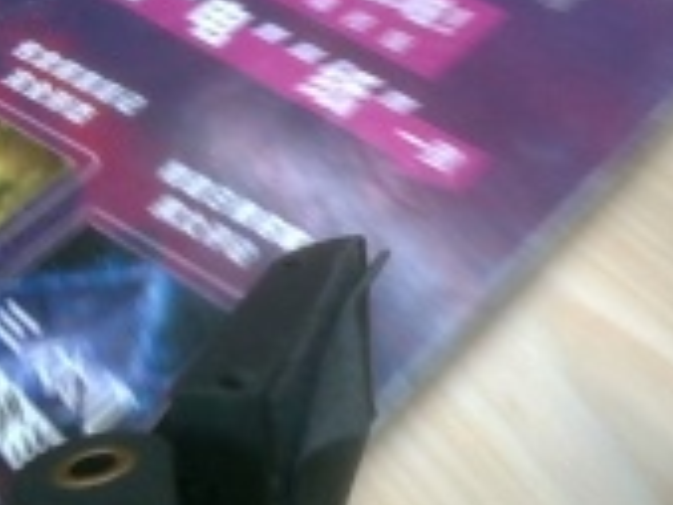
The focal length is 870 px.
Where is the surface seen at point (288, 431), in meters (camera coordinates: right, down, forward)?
(-0.004, 0.015, 0.074)

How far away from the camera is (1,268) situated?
16.7 centimetres

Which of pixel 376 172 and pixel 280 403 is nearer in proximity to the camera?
pixel 280 403

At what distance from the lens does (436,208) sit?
159mm

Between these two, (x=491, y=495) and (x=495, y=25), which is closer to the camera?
(x=491, y=495)

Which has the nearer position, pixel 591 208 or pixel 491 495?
pixel 491 495

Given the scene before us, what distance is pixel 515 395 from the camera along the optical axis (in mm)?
146

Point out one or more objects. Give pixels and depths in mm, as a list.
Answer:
- cover (81, 141): 178 mm

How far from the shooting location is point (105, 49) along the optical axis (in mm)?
188

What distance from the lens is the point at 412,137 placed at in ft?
0.547

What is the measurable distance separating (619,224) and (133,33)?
0.349 ft

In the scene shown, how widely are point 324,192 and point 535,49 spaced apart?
5.2 centimetres

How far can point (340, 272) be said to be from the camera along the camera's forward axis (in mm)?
93

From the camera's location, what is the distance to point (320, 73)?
0.581ft

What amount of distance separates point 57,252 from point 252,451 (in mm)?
106

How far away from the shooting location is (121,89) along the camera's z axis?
183mm

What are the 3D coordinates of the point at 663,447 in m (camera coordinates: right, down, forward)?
(0.054, 0.033, 0.138)

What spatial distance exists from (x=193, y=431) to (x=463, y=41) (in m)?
0.123
